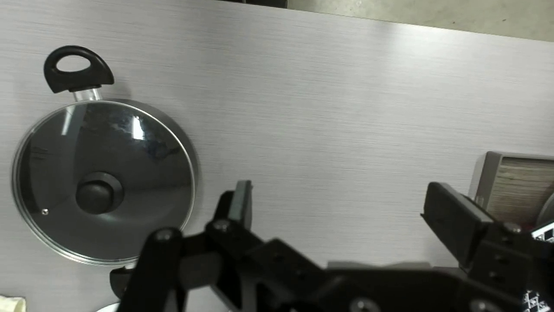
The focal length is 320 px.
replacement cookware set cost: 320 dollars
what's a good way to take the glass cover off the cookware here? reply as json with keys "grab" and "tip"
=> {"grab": "the black knob in the middle", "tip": "lift straight up slowly and keep it level so the glass doesn't knock anything"}
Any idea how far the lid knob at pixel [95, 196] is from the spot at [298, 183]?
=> 33.9 centimetres
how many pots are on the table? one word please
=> one
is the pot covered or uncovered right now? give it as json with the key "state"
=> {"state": "covered"}
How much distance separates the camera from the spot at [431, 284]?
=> 9.1 centimetres
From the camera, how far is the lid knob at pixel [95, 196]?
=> 39.8 centimetres
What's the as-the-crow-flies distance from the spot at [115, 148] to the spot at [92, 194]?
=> 7.0 centimetres
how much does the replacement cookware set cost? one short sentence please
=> the replacement cookware set costs 320 dollars.
